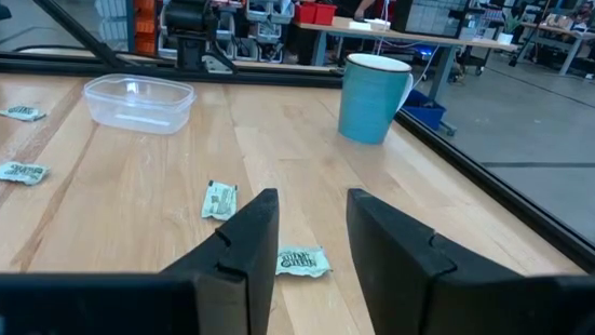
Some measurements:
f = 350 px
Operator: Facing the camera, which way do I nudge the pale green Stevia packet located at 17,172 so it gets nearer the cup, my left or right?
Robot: left
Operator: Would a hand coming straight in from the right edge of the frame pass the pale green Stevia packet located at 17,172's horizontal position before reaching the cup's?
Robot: no
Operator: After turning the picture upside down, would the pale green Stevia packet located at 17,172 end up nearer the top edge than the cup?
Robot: yes
